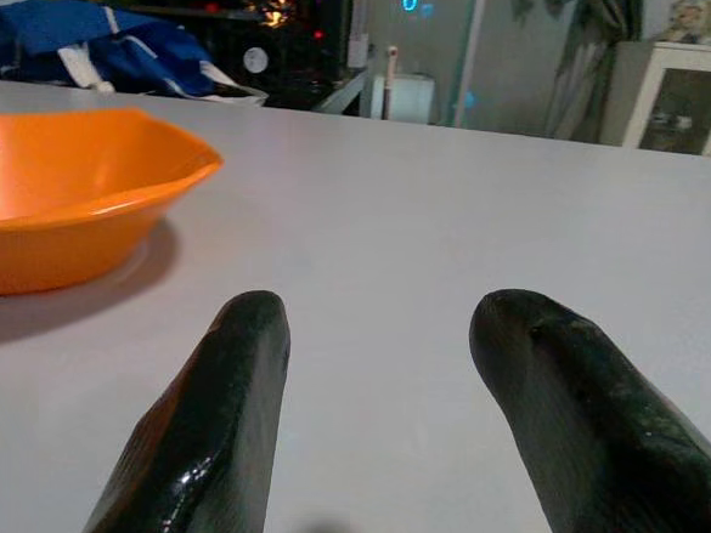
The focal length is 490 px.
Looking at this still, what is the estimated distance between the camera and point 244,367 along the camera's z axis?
0.229 ft

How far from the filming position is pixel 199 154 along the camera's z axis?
26.9 centimetres

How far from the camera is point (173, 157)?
288mm

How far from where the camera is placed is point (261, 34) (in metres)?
0.955

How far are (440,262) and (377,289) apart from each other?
0.179 feet

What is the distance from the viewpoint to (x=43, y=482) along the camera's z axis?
5.48 inches

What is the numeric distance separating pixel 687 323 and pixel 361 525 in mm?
205

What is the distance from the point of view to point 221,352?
0.240ft

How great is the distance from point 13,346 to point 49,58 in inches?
32.30

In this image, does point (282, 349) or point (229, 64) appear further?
point (229, 64)

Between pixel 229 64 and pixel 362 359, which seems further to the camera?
pixel 229 64

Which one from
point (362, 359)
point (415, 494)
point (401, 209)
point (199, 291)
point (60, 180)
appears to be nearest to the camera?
point (415, 494)

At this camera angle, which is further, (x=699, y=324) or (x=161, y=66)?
(x=161, y=66)

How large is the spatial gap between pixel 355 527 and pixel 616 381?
9.5 centimetres

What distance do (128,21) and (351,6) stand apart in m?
0.583

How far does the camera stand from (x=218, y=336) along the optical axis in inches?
3.04

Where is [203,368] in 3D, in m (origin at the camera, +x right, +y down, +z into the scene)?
(-0.021, 0.014, 0.069)

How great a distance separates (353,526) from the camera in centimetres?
13.5

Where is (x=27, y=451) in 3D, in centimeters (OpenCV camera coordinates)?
(-10.0, 5.6, 14.8)

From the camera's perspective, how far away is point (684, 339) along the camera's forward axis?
23.6 cm

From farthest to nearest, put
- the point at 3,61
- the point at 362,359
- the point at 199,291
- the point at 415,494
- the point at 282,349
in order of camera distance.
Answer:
1. the point at 3,61
2. the point at 199,291
3. the point at 362,359
4. the point at 415,494
5. the point at 282,349

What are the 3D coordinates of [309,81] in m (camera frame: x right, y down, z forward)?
(-0.103, -0.409, 1.099)
